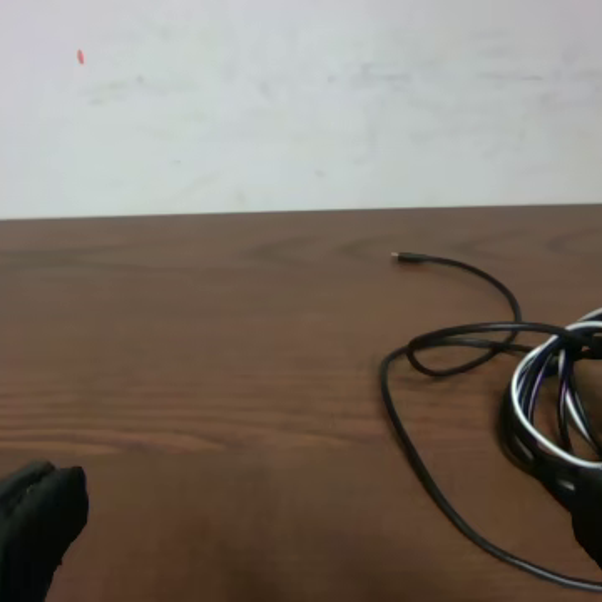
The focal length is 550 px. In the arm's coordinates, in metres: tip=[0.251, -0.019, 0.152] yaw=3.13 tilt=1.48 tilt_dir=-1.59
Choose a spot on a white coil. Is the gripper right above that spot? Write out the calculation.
White coil: pixel (579, 393)
Spot straight below the gripper: below the image
Gap right in the image ~ 0.164 m
Gap up in the image ~ 0.207 m
Image right, in the arm's axes = (cos(yaw), sin(yaw)) = (cos(3.13), sin(3.13)) = (-1.000, 0.012)
Image up, in the arm's axes = (-sin(yaw), cos(yaw)) = (-0.012, -1.000)
Move = gap right * image right + gap up * image up = 0.164 * (-1.000, 0.012) + 0.207 * (-0.012, -1.000) = (-0.166, -0.205) m
Target = tip + move = (0.251, -0.019) + (-0.166, -0.205) = (0.085, -0.224) m
Distance to move = sqrt((-0.166)**2 + (-0.205)**2) = 0.264 m
Lined up (within 0.02 m)? 0.264 >= 0.02, so no
